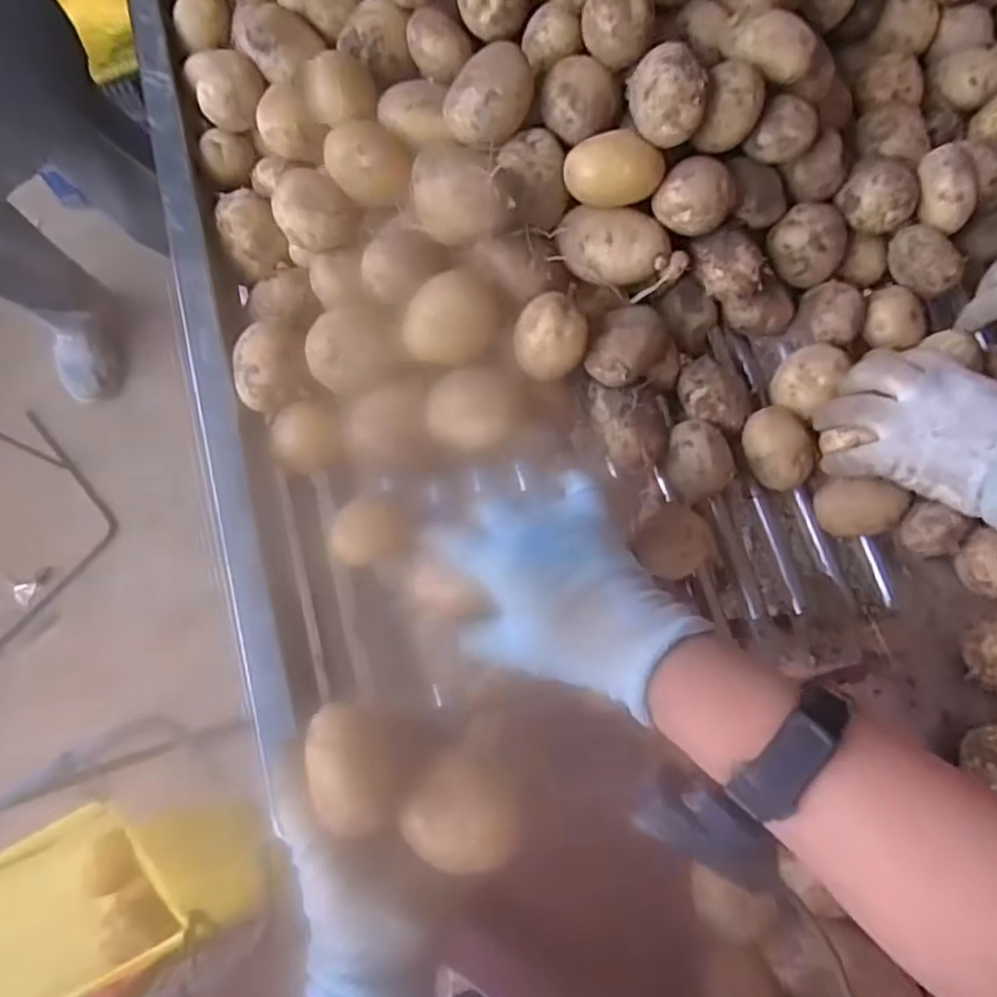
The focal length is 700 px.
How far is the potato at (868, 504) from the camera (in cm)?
51.6
